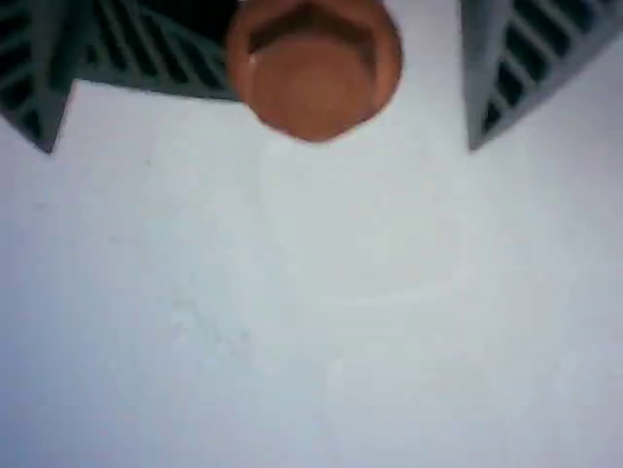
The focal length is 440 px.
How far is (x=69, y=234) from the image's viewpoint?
0.177 m

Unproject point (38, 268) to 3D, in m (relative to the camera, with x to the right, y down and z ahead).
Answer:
(-0.105, 0.013, 0.170)

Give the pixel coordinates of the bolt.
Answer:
[313,68]

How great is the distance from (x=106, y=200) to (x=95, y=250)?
2.2cm

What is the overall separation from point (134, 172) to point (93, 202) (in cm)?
2.1

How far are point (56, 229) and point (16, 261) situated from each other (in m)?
0.018

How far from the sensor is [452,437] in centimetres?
20.0

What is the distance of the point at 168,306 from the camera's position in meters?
0.181

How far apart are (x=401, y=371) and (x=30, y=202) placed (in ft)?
0.566

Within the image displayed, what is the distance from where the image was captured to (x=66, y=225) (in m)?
0.178

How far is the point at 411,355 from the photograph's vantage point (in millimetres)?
205

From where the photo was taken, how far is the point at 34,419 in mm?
157

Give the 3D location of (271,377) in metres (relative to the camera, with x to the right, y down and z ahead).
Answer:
(-0.017, 0.060, 0.183)

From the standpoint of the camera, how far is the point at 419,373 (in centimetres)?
20.4

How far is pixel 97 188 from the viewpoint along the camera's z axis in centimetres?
18.5
